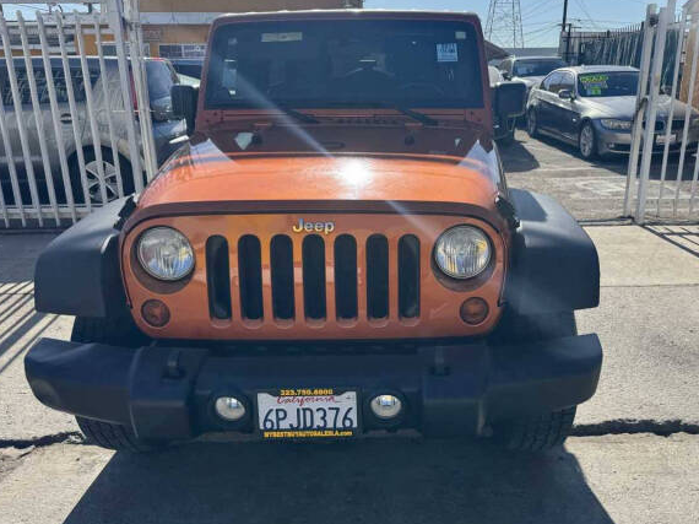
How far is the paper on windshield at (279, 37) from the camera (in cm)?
349.4
